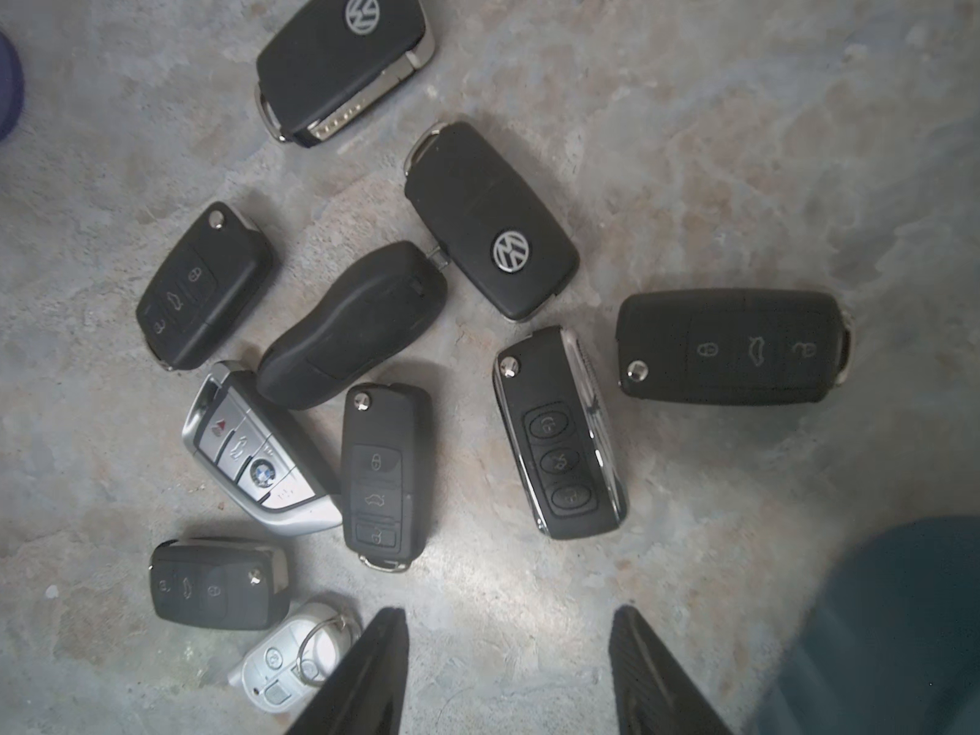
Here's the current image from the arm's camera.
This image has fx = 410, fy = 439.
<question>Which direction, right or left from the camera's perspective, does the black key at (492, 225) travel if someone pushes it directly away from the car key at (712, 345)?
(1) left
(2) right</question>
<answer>(1) left</answer>
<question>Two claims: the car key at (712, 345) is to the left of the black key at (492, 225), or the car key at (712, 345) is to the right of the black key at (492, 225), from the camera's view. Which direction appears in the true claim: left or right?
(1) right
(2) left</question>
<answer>(1) right</answer>
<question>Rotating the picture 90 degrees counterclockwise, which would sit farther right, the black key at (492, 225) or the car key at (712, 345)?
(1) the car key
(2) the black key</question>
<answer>(1) the car key</answer>
